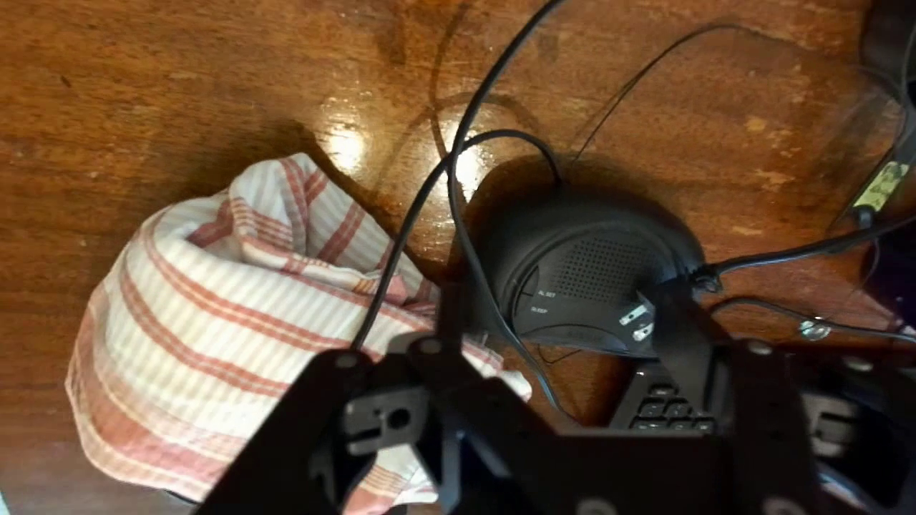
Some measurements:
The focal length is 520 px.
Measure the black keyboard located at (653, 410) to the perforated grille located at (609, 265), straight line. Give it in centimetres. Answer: 14.6 cm
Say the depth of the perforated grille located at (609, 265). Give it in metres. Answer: 0.271 m
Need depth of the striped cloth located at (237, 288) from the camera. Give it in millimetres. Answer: 220 mm
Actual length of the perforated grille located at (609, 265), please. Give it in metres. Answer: 0.058 m
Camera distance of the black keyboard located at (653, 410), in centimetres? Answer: 36.1 cm
